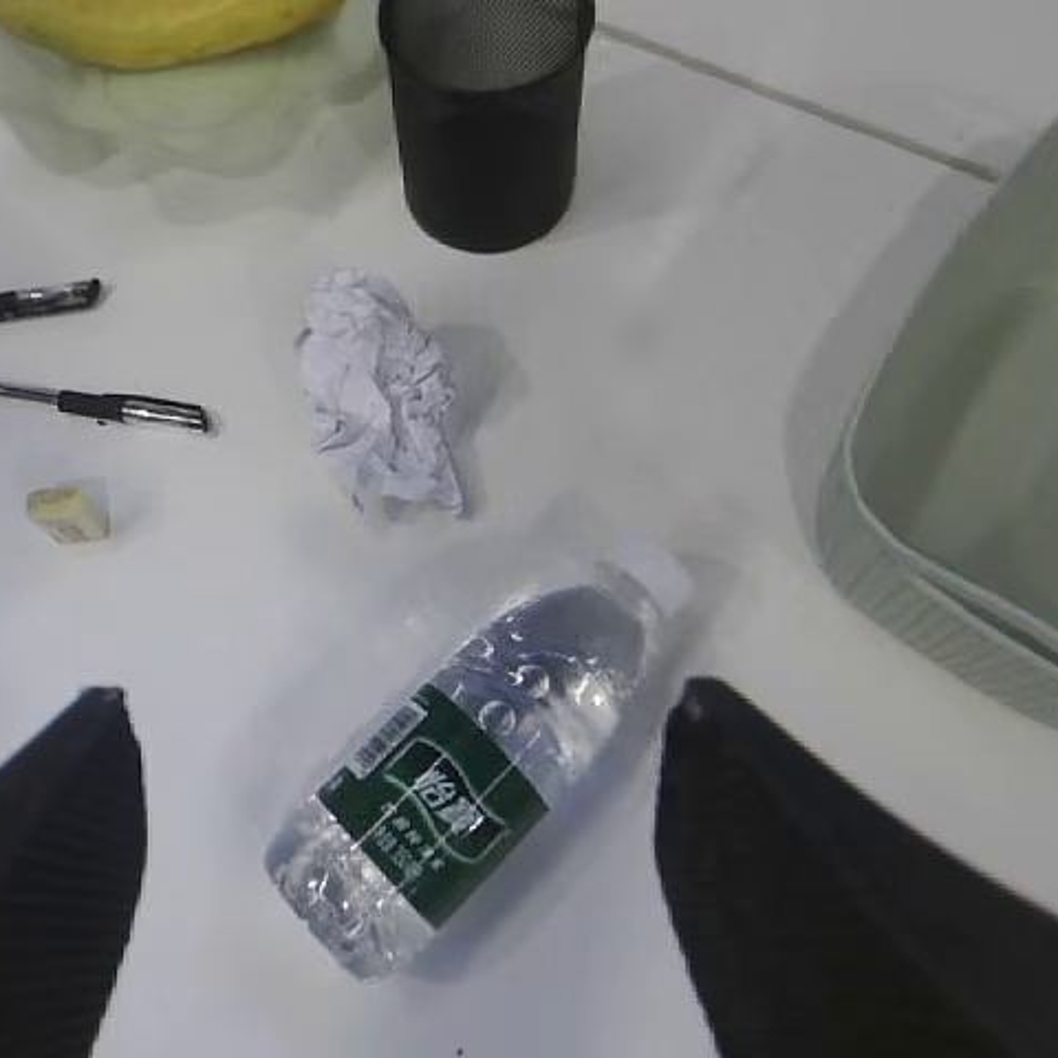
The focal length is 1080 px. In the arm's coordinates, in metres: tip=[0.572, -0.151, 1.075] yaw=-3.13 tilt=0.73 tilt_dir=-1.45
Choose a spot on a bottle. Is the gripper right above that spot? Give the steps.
Bottle: at (466, 781)
Where the gripper would land: (454, 781)
Offset right in the image ≈ 0.004 m
Offset up in the image ≈ -0.001 m
Image right, in the arm's axes = (cos(yaw), sin(yaw)) = (cos(-3.13), sin(-3.13)) = (-1.000, -0.012)
Image up, in the arm's axes = (-sin(yaw), cos(yaw)) = (0.012, -1.000)
Move = offset right × image right + offset up × image up = 0.004 × (-1.000, -0.012) + (-0.001) × (0.012, -1.000) = (-0.004, 0.001) m
Target = tip + move = (0.572, -0.151) + (-0.004, 0.001) = (0.568, -0.150) m
Distance to move = √((-0.004)² + 0.001²) = 0.004 m
Lined up (within 0.02 m)? 0.004 < 0.02, so yes
